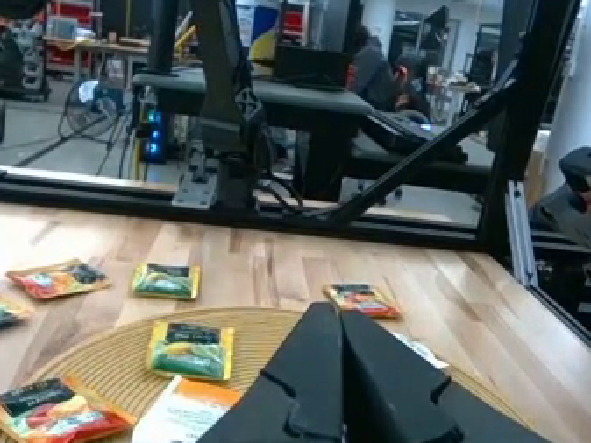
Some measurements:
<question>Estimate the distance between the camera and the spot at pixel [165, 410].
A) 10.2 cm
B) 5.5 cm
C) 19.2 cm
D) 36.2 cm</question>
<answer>D</answer>
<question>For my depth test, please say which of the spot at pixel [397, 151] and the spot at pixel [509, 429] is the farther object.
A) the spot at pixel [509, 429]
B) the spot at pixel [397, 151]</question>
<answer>B</answer>
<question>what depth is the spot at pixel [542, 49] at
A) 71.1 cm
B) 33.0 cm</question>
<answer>A</answer>
